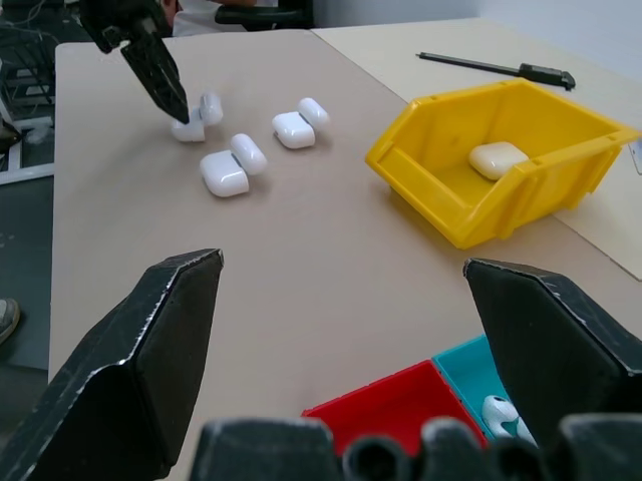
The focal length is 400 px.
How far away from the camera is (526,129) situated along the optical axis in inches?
14.29

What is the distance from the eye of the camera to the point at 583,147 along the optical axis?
275mm

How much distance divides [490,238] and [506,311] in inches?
9.40

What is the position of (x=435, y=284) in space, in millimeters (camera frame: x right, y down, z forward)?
(80, 30, 266)

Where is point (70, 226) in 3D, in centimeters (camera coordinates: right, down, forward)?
(-17.7, -0.9, 28.2)

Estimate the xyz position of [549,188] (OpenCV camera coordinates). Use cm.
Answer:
(16.8, -3.7, 28.5)

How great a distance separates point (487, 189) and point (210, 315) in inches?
12.50

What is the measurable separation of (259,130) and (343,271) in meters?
0.198

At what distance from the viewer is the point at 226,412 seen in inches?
7.61

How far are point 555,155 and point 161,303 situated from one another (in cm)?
28.2

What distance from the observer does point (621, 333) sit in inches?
2.41

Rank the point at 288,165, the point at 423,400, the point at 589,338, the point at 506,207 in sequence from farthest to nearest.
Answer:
the point at 288,165, the point at 506,207, the point at 423,400, the point at 589,338

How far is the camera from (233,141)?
1.087 feet

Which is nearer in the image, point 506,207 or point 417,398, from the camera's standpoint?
point 417,398

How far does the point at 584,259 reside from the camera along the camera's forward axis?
0.294m

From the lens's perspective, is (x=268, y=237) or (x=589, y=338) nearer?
(x=589, y=338)

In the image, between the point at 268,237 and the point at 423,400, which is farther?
the point at 268,237

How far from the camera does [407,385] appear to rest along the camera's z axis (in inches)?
7.53

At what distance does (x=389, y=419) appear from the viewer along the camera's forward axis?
0.195 m

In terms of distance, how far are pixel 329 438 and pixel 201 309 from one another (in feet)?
0.139

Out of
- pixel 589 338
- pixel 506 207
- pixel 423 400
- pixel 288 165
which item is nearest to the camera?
pixel 589 338

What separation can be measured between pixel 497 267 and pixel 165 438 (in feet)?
0.240

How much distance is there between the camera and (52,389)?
2.13 inches
